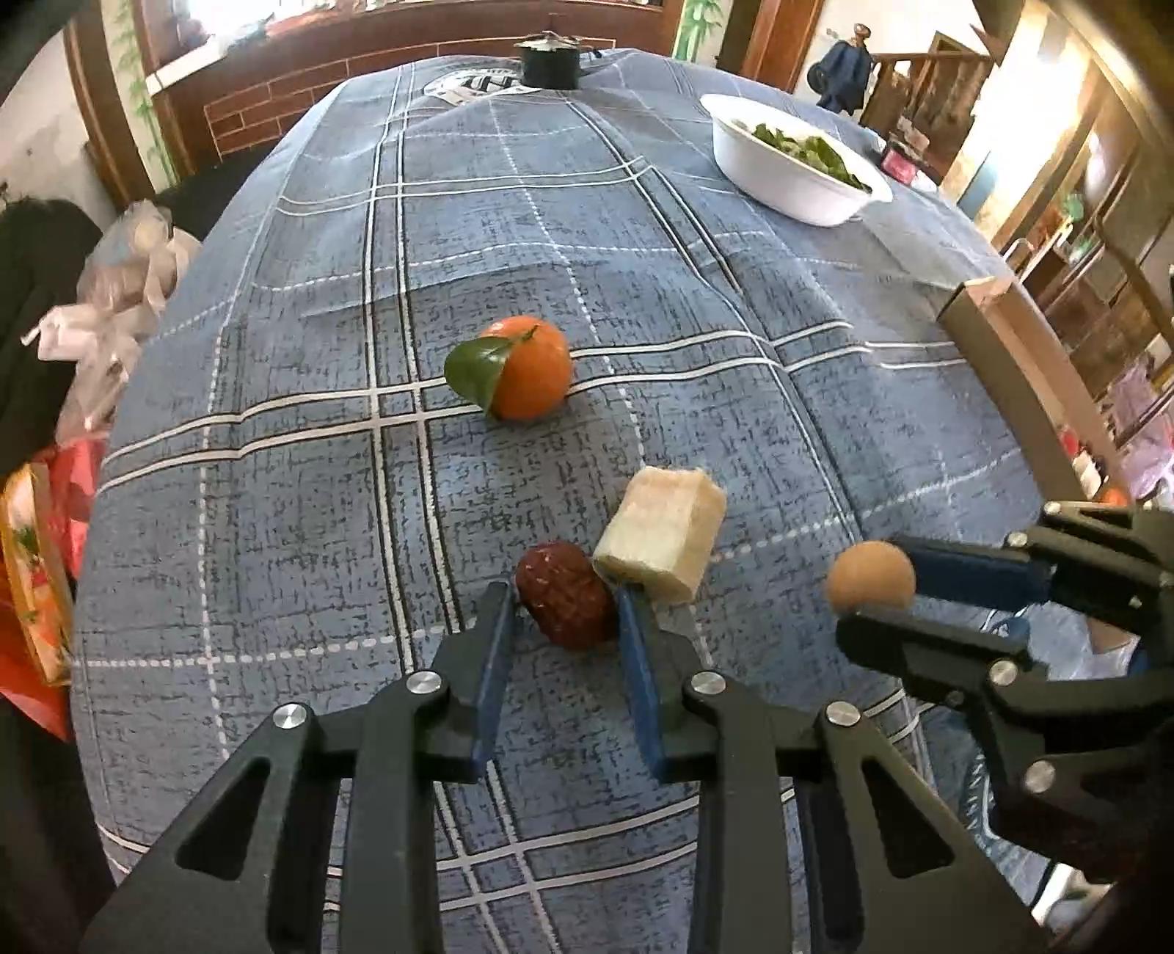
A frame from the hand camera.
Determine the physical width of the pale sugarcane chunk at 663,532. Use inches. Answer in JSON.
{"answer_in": 1.1}
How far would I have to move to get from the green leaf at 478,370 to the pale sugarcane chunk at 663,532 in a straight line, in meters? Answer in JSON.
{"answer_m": 0.069}
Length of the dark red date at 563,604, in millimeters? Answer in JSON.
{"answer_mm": 32}
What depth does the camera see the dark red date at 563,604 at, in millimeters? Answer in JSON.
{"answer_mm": 115}
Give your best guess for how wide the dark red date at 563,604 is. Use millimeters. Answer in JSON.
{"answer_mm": 21}
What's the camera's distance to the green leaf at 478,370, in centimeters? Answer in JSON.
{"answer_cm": 12.6}
